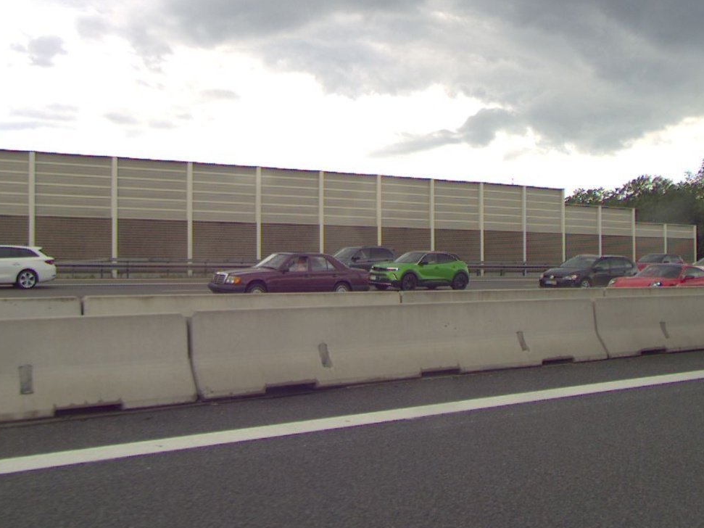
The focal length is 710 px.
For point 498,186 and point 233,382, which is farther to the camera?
point 498,186

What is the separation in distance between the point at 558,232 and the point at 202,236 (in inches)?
1062

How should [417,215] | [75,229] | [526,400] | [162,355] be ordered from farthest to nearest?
[417,215] → [75,229] → [526,400] → [162,355]

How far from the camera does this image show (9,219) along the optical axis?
106 ft

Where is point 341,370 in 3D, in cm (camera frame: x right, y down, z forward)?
(-12, 107, 755)

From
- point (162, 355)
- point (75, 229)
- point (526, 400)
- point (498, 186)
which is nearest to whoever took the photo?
point (162, 355)

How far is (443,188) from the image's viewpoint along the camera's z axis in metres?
46.4

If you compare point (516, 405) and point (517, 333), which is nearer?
point (516, 405)

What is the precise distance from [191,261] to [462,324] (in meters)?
27.9

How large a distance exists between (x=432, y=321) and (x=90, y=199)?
29856 mm

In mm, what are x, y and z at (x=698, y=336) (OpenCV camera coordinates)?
(3379, 672, 7461)

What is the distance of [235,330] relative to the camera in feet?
23.1

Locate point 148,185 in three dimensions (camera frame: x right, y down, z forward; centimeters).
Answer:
(-1059, -395, 3621)

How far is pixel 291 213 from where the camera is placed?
4066 cm

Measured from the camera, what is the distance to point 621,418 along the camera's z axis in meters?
6.98

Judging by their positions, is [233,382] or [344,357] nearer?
[233,382]

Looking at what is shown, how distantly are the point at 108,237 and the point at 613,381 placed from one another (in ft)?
102

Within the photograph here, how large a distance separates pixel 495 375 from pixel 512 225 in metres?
42.6

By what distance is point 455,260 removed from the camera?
92.6ft

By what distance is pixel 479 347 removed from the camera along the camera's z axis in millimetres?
8845

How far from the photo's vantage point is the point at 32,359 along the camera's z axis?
5.81 metres

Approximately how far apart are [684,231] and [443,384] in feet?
196

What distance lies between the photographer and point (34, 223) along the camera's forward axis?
108 feet
